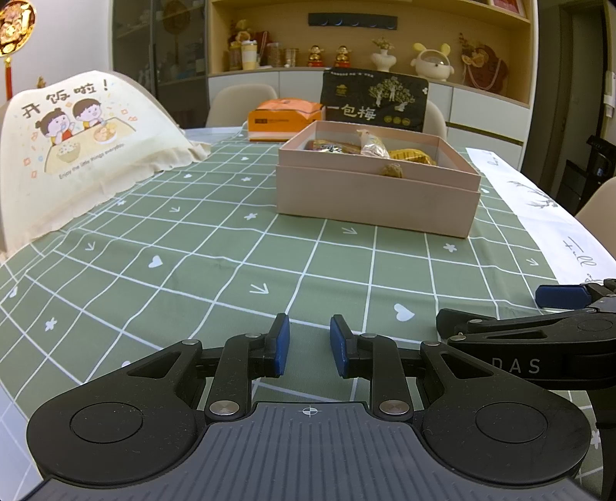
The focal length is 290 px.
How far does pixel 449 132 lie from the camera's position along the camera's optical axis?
3.832ft

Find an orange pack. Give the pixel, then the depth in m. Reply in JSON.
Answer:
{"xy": [283, 118], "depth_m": 0.534}

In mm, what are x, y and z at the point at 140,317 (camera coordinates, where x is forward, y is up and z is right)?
(173, -44, -117)

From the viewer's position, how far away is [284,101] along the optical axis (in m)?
0.546

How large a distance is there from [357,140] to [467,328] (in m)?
0.354

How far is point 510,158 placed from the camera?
1.118 meters

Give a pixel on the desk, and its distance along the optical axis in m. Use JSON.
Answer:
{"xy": [193, 293], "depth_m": 0.196}

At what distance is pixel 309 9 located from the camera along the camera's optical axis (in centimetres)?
120.4

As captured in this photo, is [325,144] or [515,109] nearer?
[325,144]

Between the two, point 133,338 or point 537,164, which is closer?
point 133,338

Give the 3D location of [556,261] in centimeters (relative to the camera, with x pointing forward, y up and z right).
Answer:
(23.3, -0.8, 27.7)

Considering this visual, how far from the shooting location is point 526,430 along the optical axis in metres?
0.042

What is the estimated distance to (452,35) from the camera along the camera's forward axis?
107.6 centimetres

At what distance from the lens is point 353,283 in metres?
0.211

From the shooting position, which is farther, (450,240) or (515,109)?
(515,109)

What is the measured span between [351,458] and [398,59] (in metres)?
1.680

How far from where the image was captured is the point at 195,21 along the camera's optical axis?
1.169m

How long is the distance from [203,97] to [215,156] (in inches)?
48.82

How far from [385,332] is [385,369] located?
0.098 meters
